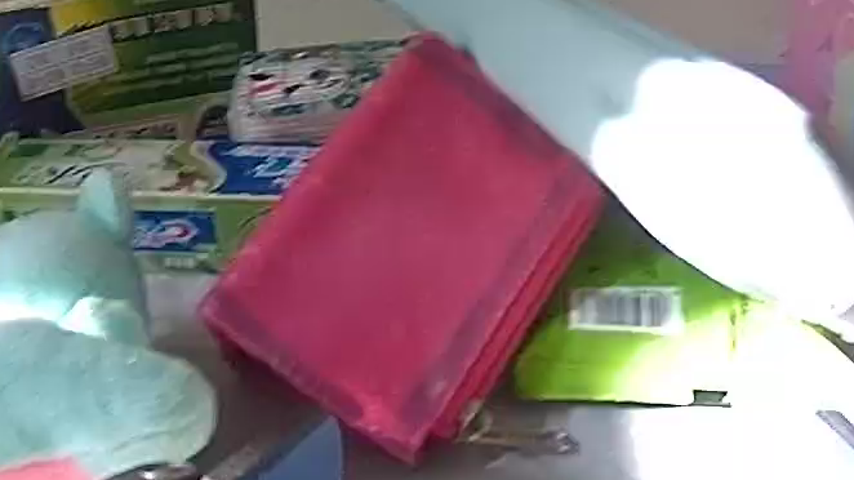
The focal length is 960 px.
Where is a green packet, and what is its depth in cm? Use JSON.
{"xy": [641, 327], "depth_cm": 26.6}
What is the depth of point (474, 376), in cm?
23.4
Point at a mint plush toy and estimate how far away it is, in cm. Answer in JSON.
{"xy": [47, 352], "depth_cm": 16.9}
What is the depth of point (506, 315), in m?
0.239
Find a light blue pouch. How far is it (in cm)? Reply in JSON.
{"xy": [628, 107], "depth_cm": 21.0}
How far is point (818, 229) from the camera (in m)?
0.194
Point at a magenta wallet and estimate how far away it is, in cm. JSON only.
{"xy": [409, 249], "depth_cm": 23.3}
